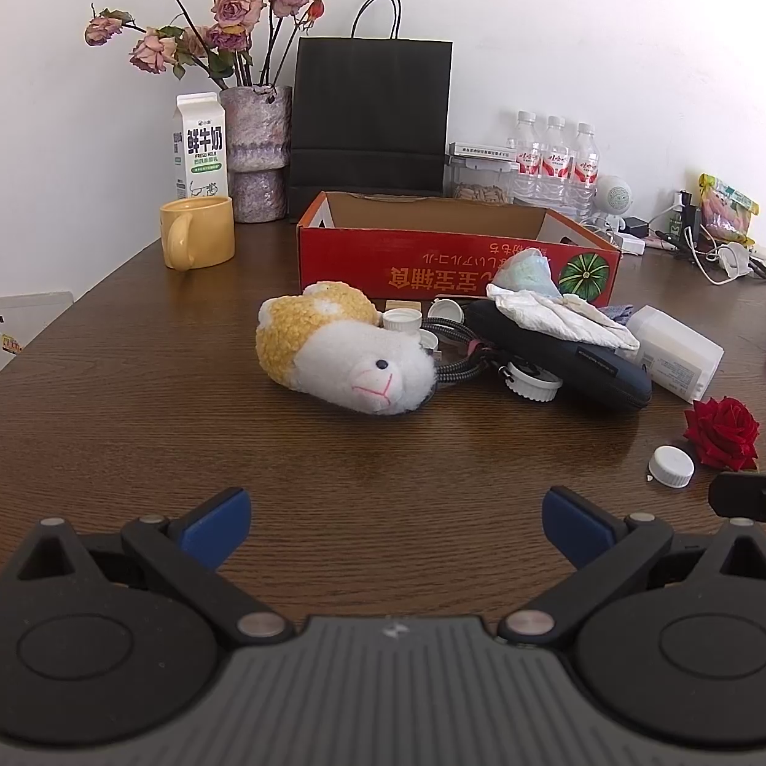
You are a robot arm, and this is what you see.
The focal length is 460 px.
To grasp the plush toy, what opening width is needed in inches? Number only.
4.5
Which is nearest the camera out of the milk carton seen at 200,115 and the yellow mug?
yellow mug
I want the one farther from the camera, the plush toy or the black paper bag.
black paper bag
